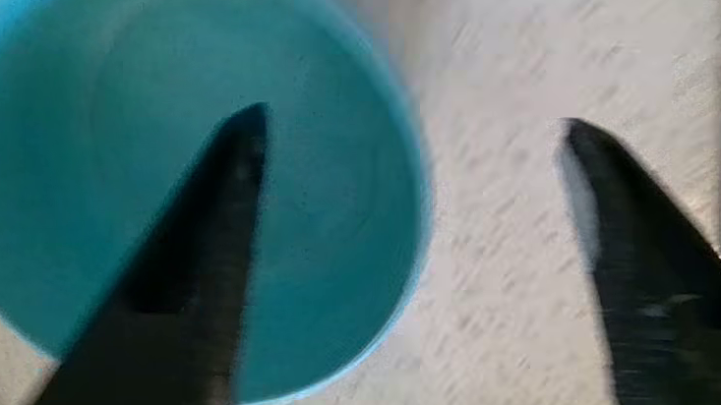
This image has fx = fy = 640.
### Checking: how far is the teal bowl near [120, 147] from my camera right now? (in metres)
approximately 0.194 metres

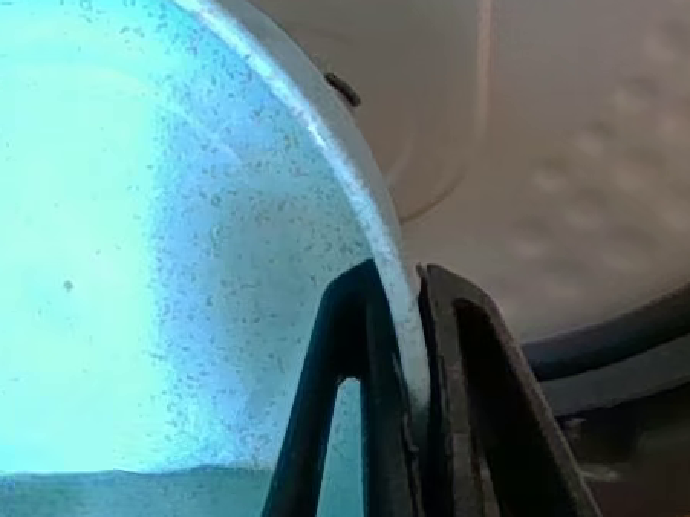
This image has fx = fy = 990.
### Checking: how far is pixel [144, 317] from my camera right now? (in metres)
approximately 0.158 metres

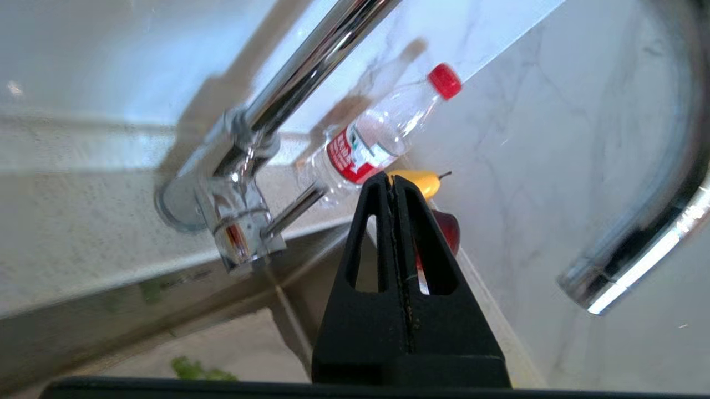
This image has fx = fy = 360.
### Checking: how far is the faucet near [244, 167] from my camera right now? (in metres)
approximately 0.249 metres

